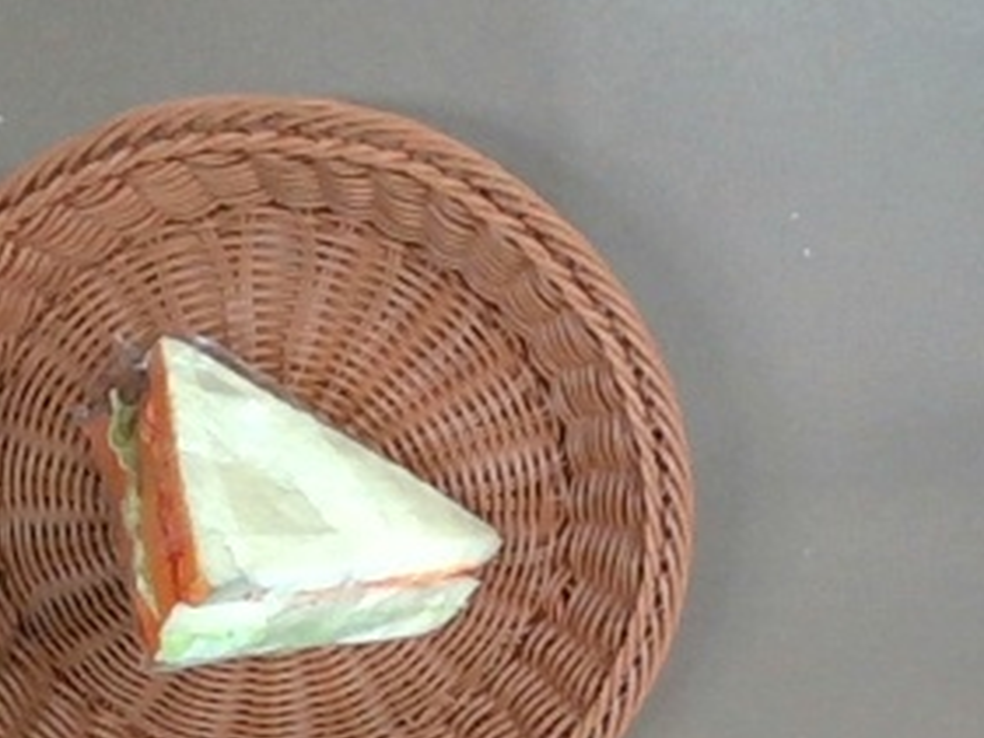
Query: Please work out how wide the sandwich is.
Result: approx. 12.3 cm
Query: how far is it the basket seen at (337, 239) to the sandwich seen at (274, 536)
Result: approx. 12.5 cm
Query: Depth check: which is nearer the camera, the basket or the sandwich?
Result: the sandwich
